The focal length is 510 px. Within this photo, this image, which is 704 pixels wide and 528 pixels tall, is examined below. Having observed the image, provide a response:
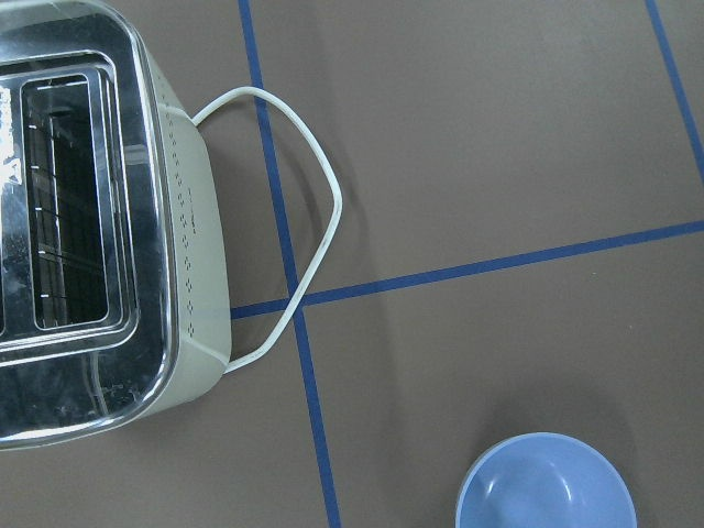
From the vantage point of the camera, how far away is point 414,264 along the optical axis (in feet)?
1.508

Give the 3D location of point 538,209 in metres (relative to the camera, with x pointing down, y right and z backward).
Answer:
(-0.052, 0.172, -0.471)

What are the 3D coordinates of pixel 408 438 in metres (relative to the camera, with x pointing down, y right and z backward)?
(0.147, 0.048, -0.437)

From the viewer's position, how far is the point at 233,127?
1.555 feet

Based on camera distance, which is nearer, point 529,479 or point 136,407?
point 136,407

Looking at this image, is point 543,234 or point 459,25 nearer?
point 543,234

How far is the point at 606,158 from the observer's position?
481 millimetres

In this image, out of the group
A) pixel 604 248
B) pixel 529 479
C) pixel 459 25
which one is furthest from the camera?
pixel 459 25

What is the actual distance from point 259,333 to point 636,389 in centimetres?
33.6

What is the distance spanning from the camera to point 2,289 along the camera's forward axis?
265 mm

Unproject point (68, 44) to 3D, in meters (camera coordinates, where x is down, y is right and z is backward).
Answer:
(-0.124, -0.158, -0.283)

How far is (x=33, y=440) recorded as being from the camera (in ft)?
0.835

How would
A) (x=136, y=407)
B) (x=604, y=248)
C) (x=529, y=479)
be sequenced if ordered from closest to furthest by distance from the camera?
(x=136, y=407), (x=529, y=479), (x=604, y=248)

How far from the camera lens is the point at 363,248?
46.0 centimetres

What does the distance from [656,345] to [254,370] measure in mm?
357

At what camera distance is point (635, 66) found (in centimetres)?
49.7

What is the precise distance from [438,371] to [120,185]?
11.66 inches

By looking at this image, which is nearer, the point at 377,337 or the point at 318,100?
the point at 377,337

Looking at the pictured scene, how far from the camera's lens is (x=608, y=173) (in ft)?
1.571

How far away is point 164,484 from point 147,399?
0.205 m

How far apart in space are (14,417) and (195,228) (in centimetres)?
14.6

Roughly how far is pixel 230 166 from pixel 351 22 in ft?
0.605

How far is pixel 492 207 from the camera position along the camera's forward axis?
0.470 m
